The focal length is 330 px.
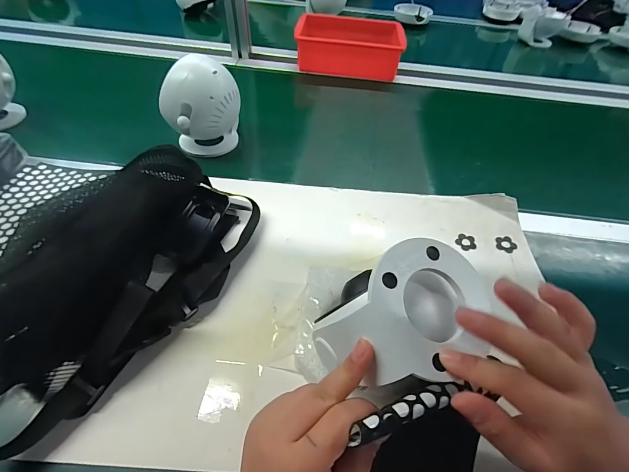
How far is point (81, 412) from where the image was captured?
0.897 ft

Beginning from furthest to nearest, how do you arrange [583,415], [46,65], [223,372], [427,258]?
[46,65], [223,372], [427,258], [583,415]

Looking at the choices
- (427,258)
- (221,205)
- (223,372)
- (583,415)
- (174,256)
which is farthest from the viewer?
(221,205)

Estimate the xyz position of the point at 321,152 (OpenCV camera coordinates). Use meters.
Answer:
(0.013, -0.139, 0.553)

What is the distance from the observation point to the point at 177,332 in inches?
12.88

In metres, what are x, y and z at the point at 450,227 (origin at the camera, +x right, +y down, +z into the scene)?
(0.184, -0.011, 0.438)

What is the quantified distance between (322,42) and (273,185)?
441mm

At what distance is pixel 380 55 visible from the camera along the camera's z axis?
28.38 inches

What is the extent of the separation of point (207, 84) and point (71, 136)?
36.2 cm

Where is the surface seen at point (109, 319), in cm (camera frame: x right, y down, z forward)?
(-17.9, 7.3, 29.3)

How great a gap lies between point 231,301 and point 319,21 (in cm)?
78.9

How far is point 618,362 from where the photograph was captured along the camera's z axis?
0.323m

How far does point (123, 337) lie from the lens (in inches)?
11.10

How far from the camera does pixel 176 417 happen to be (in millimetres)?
278

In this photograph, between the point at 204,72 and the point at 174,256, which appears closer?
the point at 174,256

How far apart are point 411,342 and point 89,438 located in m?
0.264

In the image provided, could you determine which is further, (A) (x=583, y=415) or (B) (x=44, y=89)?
(B) (x=44, y=89)

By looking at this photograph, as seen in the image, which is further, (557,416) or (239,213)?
(239,213)

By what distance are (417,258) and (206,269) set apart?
8.58 inches

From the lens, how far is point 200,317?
0.336 m

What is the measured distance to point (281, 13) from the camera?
4.733 ft

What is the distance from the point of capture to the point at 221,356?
0.314 metres

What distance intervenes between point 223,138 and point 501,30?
110.7 centimetres
